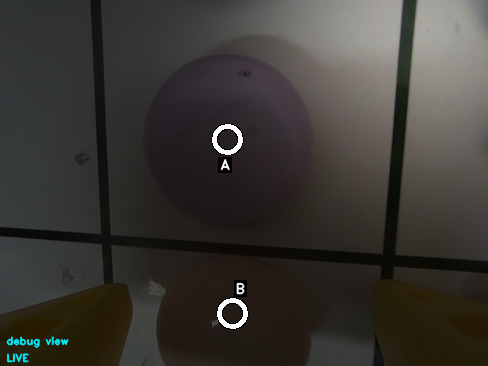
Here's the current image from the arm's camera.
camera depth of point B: 9 centimeters.
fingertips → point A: 5 centimeters.
